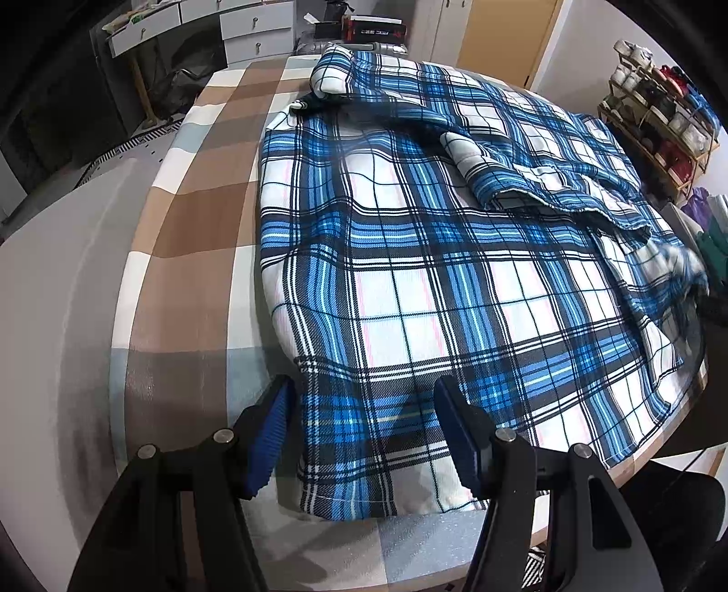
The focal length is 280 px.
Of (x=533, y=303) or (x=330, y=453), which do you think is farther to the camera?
(x=533, y=303)

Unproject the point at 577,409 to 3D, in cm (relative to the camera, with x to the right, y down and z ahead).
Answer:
(13.0, 5.9, 12.9)

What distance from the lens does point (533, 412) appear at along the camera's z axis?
0.420ft

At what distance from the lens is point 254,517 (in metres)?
0.095

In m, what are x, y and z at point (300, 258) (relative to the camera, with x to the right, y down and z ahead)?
(-0.031, -0.026, 0.131)

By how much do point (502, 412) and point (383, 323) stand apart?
7.8 centimetres

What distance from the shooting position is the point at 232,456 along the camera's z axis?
0.218 feet

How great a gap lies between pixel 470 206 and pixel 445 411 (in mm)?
141

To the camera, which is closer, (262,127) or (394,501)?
(394,501)

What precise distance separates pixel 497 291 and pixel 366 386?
0.094m

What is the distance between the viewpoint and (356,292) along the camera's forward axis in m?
0.141

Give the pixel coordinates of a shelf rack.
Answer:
(659, 114)

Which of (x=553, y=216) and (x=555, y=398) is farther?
(x=553, y=216)

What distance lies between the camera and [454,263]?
0.507ft

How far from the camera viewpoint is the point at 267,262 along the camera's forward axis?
0.438 feet

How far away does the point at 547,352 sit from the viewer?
141mm

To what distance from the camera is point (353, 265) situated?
146 millimetres

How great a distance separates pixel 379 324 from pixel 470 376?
0.053 metres
